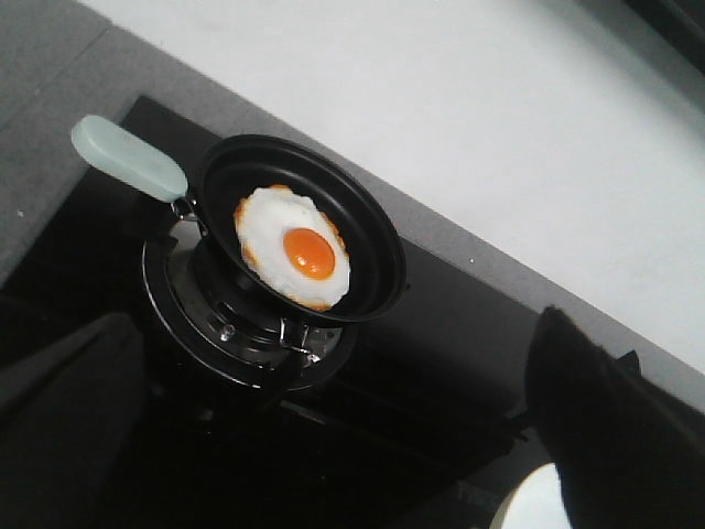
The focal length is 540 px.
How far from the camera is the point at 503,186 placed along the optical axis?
68.5 cm

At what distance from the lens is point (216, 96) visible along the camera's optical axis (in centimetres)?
57.3

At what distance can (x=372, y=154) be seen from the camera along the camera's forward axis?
65.9 centimetres

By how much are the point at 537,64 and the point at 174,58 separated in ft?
1.254

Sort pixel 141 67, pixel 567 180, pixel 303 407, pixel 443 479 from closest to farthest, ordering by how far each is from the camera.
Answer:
1. pixel 303 407
2. pixel 443 479
3. pixel 141 67
4. pixel 567 180

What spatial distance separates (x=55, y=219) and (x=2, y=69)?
151 millimetres

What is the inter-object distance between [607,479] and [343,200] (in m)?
0.377

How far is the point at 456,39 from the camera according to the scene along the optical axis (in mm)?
562

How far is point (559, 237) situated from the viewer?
73.7 centimetres

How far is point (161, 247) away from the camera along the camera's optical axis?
37.6cm

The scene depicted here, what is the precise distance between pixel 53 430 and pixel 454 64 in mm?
569

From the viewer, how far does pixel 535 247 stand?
75.1 centimetres

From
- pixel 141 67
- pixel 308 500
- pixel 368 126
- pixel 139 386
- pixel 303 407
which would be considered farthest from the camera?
pixel 368 126

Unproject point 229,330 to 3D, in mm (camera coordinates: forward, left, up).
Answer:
(366, 84, -61)

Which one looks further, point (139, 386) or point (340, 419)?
point (340, 419)

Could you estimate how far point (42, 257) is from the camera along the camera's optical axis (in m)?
0.336

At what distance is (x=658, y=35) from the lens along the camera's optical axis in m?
0.548

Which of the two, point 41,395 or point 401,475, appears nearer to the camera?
point 41,395

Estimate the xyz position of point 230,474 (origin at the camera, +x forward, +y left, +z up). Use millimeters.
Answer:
(316, 71, -136)

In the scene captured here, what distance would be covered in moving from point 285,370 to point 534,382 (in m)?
0.291

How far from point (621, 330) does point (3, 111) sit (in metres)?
0.817

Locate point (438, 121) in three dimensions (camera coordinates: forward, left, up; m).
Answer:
(0.626, -0.099, 0.137)

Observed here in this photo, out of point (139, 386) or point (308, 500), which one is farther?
point (308, 500)
